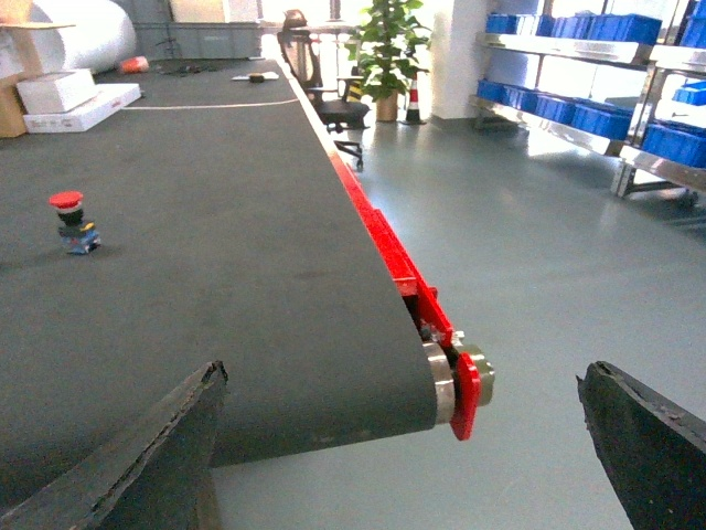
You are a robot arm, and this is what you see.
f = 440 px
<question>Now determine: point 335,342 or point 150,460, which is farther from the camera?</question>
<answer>point 335,342</answer>
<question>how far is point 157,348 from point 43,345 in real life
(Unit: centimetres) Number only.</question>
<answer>11.6</answer>
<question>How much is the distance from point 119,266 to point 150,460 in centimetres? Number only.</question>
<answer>57.8</answer>
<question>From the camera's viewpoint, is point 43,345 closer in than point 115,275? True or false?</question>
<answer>true</answer>
